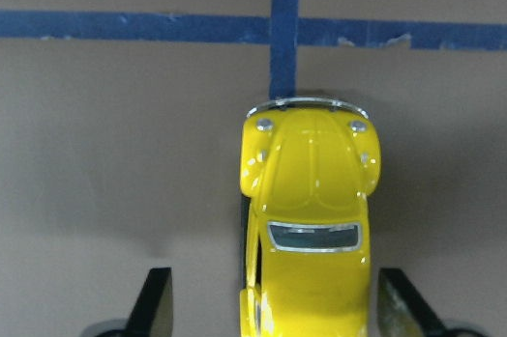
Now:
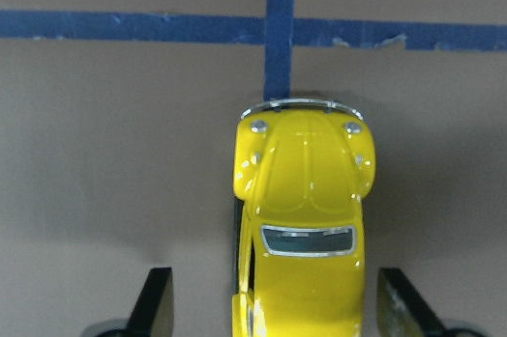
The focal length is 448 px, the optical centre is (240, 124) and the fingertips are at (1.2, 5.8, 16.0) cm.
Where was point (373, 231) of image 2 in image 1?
[379, 228]
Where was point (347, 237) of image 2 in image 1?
[353, 233]
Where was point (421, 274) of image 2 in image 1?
[425, 272]
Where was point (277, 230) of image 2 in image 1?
[283, 226]
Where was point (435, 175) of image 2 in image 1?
[440, 173]
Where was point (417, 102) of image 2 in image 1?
[422, 101]
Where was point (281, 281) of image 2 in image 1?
[288, 276]
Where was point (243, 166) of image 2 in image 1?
[249, 164]
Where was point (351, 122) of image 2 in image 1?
[356, 120]
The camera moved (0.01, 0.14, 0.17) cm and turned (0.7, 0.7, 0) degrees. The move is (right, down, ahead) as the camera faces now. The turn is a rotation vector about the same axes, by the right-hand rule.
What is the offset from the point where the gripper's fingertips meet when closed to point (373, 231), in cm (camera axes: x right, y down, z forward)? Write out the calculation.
In image 1: (379, 228)
Lens distortion: small
Corrected for the turn = (379, 228) rotated by (-0.7, -0.7, 0) degrees = (373, 233)
Shift in y = 233 - 231 = 2 px, too small to triangulate
Estimated depth ≈ 17.6 cm
Right of the camera = (x - centre x) * depth / focal length = (373 - 240) * 17.6 / 448 = 5.2 cm
Down from the camera = (y - centre y) * depth / focal length = (231 - 124) * 17.6 / 448 = 4.2 cm
Offset = (right, down, depth) - fingertips = (5.2, 4.2, 17.6) - (1.2, 5.8, 16.0) = (4.0, -1.6, 1.6) cm
Between the fingers? no
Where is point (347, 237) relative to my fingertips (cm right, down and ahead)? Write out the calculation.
In image 1: (353, 233)
Lens distortion: small
Corrected for the turn = (353, 233) rotated by (-0.7, -0.7, 0) degrees = (348, 238)
Shift in x = 348 - 347 = 1 px, too small to triangulate
Estimated depth ≈ 14.1 cm
Right of the camera = (x - centre x) * depth / focal length = (347 - 240) * 14.1 / 448 = 3.4 cm
Down from the camera = (y - centre y) * depth / focal length = (237 - 124) * 14.1 / 448 = 3.6 cm
Offset = (right, down, depth) - fingertips = (3.4, 3.6, 14.1) - (1.2, 5.8, 16.0) = (2.2, -2.2, -1.9) cm
Between the fingers? no
